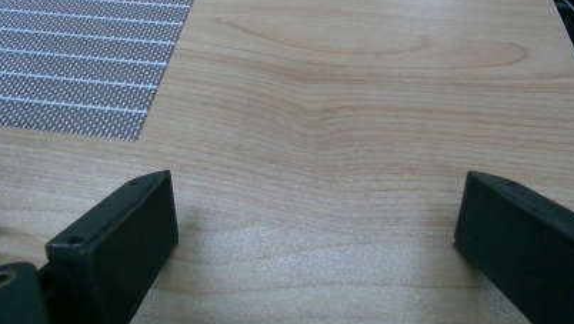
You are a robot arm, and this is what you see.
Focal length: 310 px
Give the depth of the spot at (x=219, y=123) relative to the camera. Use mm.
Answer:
119 millimeters.
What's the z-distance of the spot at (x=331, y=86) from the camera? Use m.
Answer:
0.127 meters.
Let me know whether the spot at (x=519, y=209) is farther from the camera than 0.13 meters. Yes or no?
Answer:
No.
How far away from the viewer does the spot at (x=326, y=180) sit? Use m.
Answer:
0.108 meters.
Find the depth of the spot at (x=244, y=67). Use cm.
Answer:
13.2 centimeters.
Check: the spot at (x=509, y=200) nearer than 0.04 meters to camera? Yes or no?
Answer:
No.
